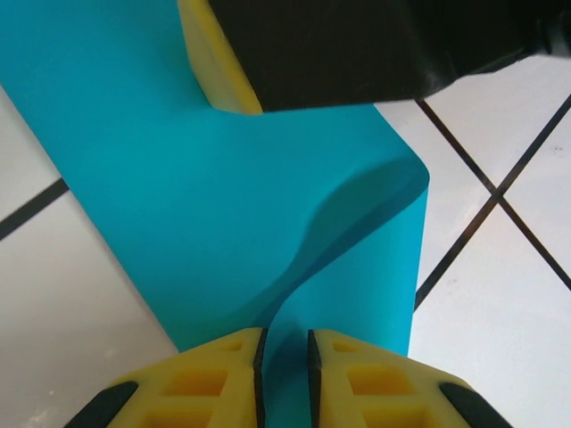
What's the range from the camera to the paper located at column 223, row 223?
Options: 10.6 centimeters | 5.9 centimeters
10.6 centimeters

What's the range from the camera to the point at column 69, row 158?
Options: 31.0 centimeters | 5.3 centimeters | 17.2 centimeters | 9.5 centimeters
9.5 centimeters

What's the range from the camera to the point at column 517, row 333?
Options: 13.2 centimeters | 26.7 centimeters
13.2 centimeters

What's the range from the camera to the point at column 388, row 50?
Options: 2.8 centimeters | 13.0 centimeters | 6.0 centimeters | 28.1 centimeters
6.0 centimeters

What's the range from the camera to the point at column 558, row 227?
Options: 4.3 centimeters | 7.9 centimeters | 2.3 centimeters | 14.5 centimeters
14.5 centimeters

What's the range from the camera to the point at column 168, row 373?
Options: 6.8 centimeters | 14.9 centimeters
6.8 centimeters

